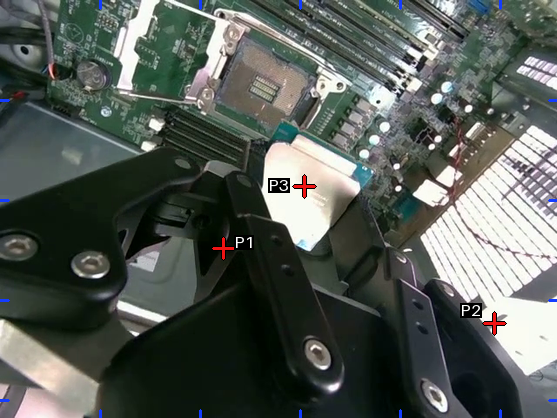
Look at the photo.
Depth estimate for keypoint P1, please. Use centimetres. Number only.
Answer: 10.0
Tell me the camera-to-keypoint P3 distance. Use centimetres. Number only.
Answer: 15.1
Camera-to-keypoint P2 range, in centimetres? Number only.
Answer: 19.4
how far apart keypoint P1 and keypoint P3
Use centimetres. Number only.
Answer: 6.1
